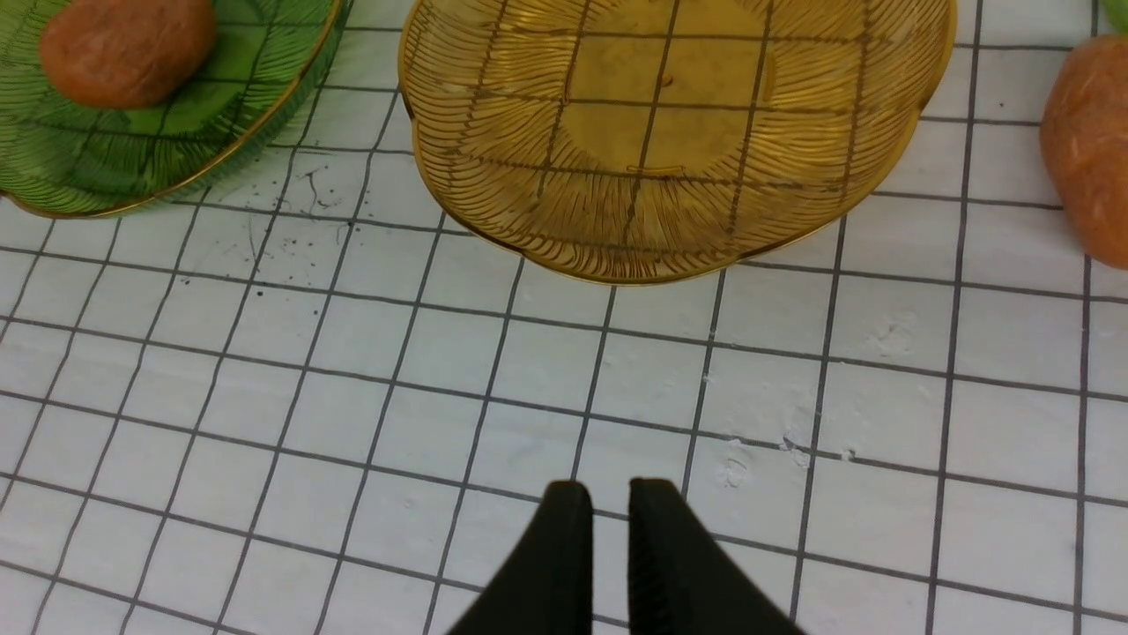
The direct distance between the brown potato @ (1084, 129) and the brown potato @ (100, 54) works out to 46 cm.
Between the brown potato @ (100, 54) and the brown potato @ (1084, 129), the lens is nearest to the brown potato @ (1084, 129).
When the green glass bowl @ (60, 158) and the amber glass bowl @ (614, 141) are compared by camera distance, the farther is the green glass bowl.
